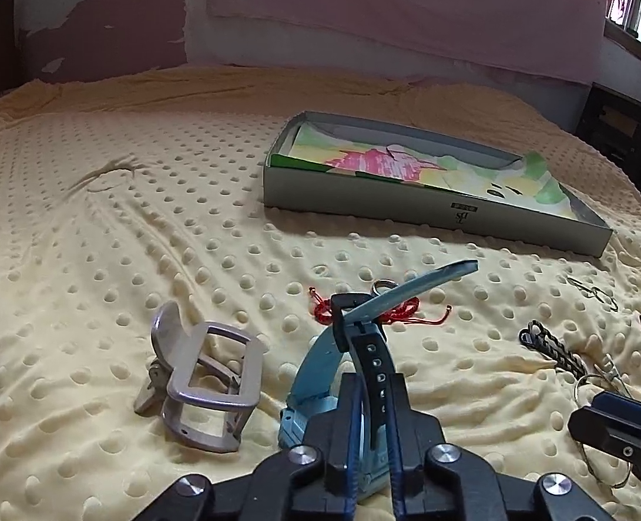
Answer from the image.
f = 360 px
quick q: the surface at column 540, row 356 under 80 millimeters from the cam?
No
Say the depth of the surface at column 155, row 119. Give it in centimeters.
I'd say 48.7 centimeters.
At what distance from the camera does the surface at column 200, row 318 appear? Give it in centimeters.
19.1 centimeters or so.
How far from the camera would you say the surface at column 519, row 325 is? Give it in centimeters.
Around 19.8 centimeters.
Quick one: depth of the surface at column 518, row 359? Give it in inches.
Depth: 6.6 inches.
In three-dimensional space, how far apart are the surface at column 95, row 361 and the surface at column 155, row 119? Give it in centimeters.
Somewhere around 45.7 centimeters.
